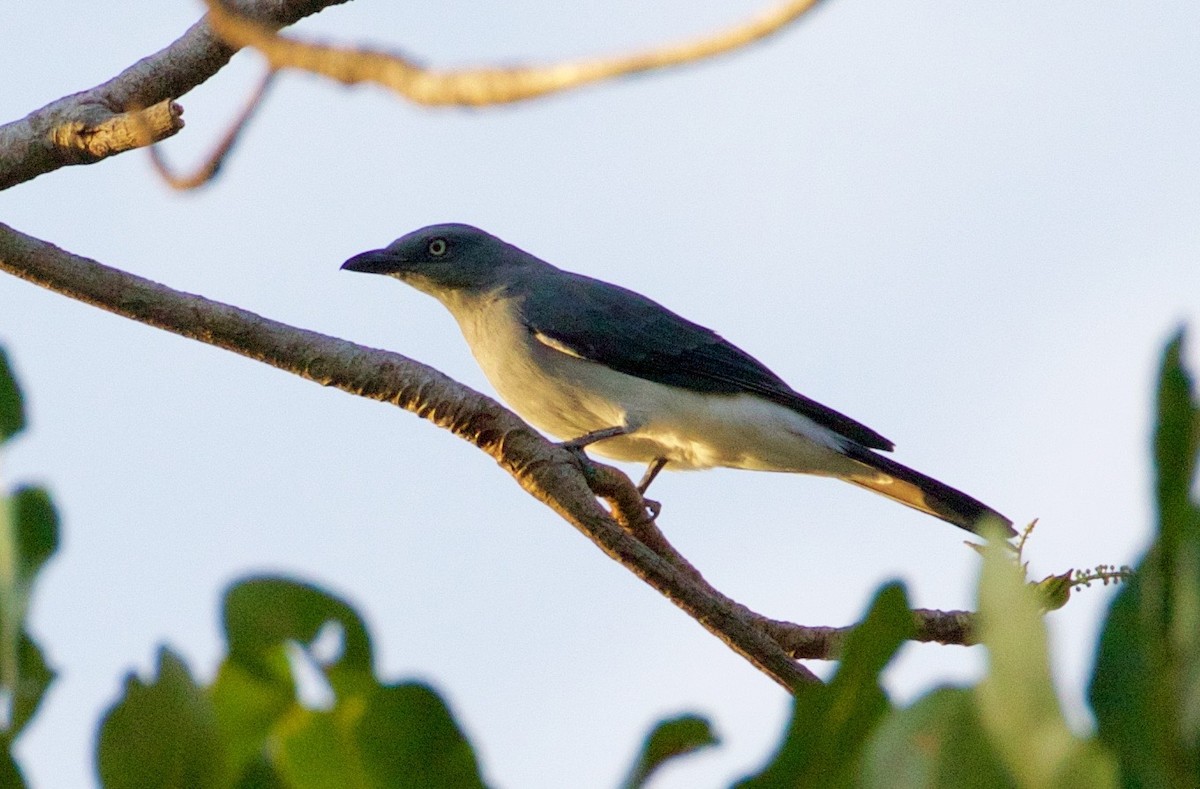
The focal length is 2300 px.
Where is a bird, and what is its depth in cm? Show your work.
Location: (640, 377)
Opposite edges: (352, 257), (1009, 530)
Span in the image = sqrt((1009 - 352)**2 + (530 - 257)**2) = 711 px
Actual span ~ 24.0 cm
Depth = focal length * actual span / span in the image = 2300 * 24.0 / 711 = 77.6 cm
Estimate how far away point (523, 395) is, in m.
0.767
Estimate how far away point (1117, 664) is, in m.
0.331
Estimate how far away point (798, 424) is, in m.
0.777
